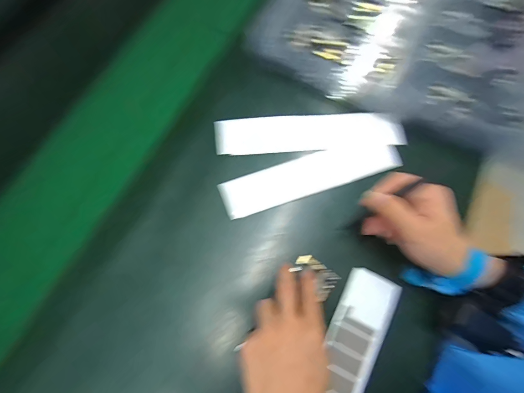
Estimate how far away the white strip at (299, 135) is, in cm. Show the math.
Opposite edges: (215, 138), (401, 126)
Physical span: about 24.5 cm
Span in the image = sqrt((401 - 215)^2 + (138 - 126)^2) = 186 px
Focal length: about 280 px
Depth = focal length * physical span / span in the image = 280 * 24.5 / 186 = 36.9 cm
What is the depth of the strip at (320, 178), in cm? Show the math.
Opposite edges: (223, 203), (395, 147)
Physical span: about 22.9 cm
Span in the image = sqrt((395 - 223)^2 + (203 - 147)^2) = 181 px
Depth = focal length * physical span / span in the image = 280 * 22.9 / 181 = 35.4 cm
